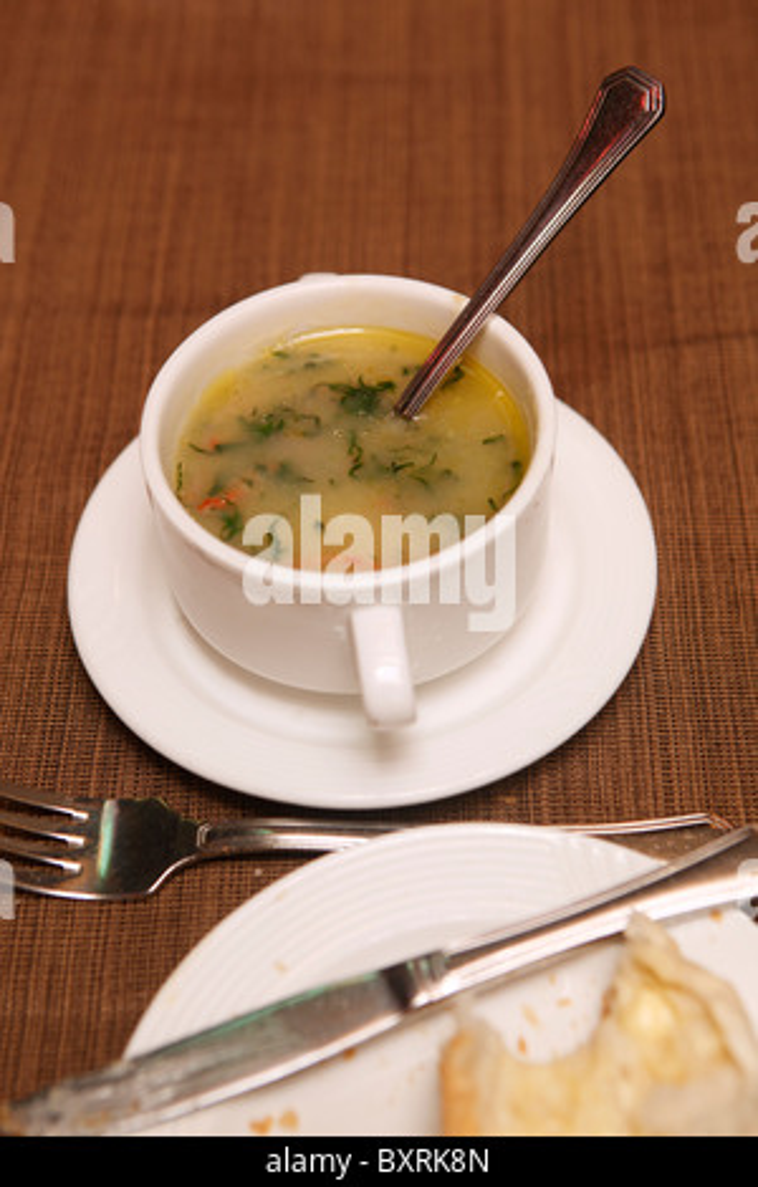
the bowl handle at (382, 665), width Answer: I'd say 0.5 inches.
What's the real length of the soup, longest dimension? Answer: Looks like 3.8 inches.
how far away is the metal spoon at (552, 213) from the fork tine at (44, 880) Answer: I get 8.8 inches.
Confirm or deny: the white saucer is wider than 3 inches. Answer yes or no. Answer: yes
